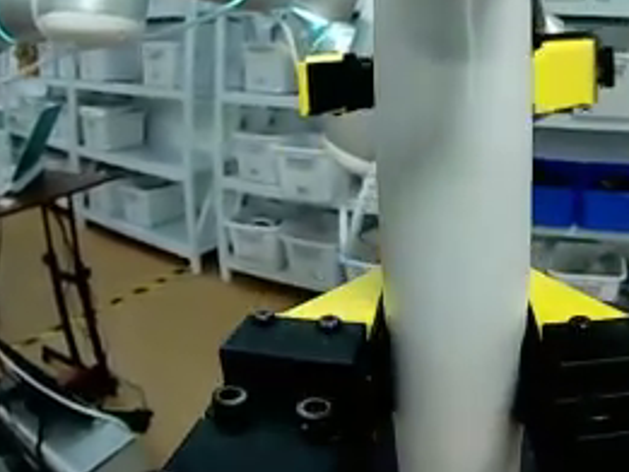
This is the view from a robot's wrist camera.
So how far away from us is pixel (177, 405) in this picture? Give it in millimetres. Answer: 1685 millimetres
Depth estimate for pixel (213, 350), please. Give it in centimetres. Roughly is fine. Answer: 203 centimetres
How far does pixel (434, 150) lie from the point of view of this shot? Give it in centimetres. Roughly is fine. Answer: 7 centimetres
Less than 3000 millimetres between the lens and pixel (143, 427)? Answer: yes
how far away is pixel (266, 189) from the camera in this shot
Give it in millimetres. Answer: 2351 millimetres
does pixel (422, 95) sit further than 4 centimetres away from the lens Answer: yes
